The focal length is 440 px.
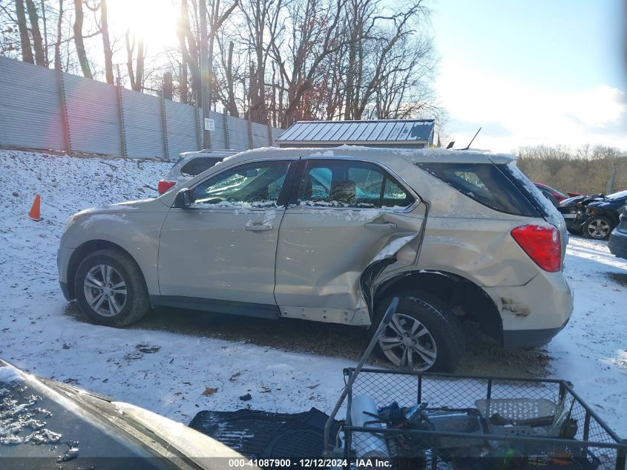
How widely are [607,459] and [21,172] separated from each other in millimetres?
12020

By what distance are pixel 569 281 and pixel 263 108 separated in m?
27.8

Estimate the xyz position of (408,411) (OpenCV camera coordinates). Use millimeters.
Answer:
(492, 914, 2301)

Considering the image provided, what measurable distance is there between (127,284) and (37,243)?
445 cm

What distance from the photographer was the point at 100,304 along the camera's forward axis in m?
4.25

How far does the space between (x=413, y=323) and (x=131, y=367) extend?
2.20 metres

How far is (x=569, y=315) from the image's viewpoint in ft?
10.6

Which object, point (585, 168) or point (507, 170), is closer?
point (507, 170)

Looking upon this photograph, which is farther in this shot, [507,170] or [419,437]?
[507,170]

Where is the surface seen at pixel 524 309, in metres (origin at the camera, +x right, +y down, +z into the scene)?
(1.50, 0.53, 3.16)

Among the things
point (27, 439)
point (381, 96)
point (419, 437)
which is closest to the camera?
point (27, 439)

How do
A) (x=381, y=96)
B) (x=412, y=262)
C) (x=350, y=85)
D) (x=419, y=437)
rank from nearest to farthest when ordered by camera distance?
(x=419, y=437) → (x=412, y=262) → (x=350, y=85) → (x=381, y=96)

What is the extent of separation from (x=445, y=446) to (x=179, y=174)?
8.06m

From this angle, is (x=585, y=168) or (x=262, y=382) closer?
(x=262, y=382)

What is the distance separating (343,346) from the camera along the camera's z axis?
400 cm

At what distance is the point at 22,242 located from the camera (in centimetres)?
738

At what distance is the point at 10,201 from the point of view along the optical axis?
9.01 m

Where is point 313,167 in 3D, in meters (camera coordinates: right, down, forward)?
(0.00, -0.57, 3.74)

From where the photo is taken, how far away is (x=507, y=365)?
374cm

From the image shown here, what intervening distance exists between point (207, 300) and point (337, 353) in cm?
123

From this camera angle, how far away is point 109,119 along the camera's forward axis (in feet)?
46.5

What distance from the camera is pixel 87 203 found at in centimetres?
1074

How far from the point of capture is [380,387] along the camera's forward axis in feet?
10.3
